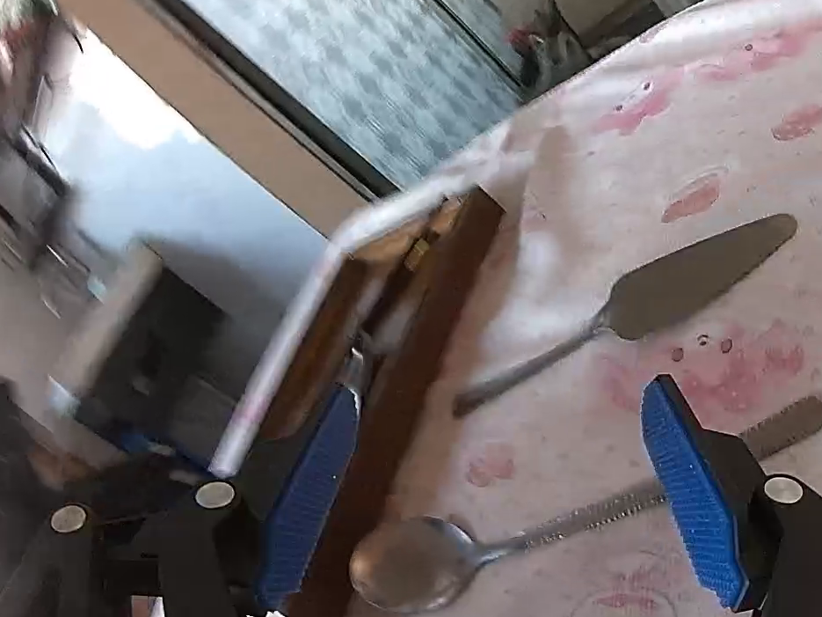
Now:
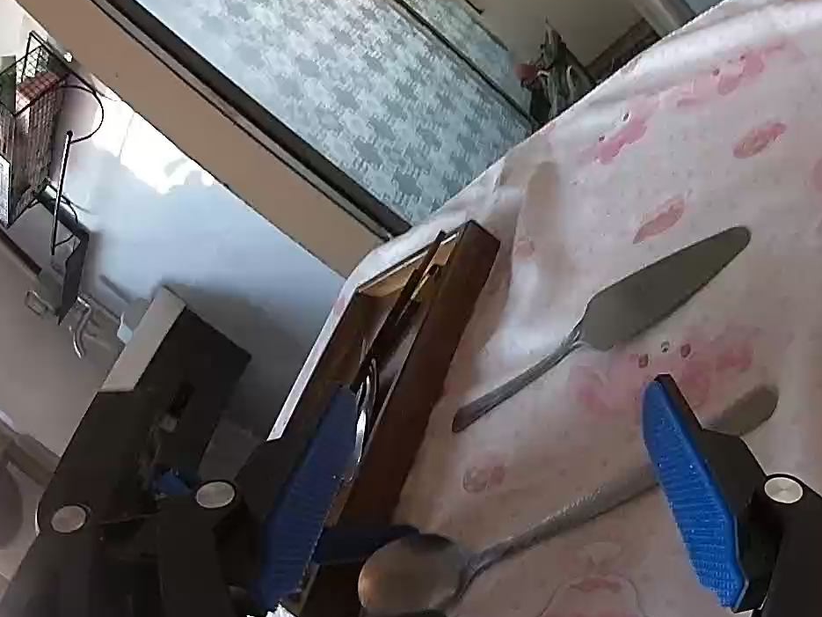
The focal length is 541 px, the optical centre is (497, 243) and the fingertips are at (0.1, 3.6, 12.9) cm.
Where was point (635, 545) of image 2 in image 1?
[671, 559]
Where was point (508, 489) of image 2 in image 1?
[519, 485]
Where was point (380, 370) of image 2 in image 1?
[372, 345]
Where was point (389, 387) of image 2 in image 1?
[381, 364]
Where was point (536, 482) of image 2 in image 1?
[552, 479]
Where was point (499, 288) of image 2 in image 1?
[504, 261]
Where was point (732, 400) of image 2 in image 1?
[782, 406]
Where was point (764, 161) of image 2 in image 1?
[808, 147]
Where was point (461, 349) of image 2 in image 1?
[461, 326]
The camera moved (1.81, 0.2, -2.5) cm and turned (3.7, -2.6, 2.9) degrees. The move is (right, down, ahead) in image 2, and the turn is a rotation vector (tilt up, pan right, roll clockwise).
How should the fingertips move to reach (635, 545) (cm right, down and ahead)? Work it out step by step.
Match in image 1: (671, 559)
Lens distortion: too large to triangulate
Estimated depth ~ 15.0 cm
Right of the camera ~ 4.4 cm
Down from the camera ~ 9.7 cm
From the fingertips = (right, down, depth) - fingertips = (4.4, 9.7, 15.0) - (0.1, 3.6, 12.9) = (4.3, 6.1, 2.1) cm
Would closing now pinch that exact spot? no
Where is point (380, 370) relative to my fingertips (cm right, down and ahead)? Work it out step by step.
Match in image 1: (372, 345)
Lens distortion: small
Corrected for the turn = (372, 345) rotated by (-3.7, 2.6, -2.9) degrees = (402, 386)
Parallax in x = 402 - 380 = 22 px
Pixels from centre = 402 - 497 = -95 px
Depth = (focal length * move right - pixels from centre * move ahead) / parallax = (541 * 1.81 - (-95) * (-2.5)) / 22 = (979.21 - 237.5) / 22 = 741.71 / 22 = 33.7 cm
Right of the camera ~ -7.6 cm
Down from the camera ~ 8.3 cm
From the fingertips = (right, down, depth) - fingertips = (-7.6, 8.3, 33.7) - (0.1, 3.6, 12.9) = (-7.7, 4.7, 20.8) cm
Would closing now pinch that exact spot? no
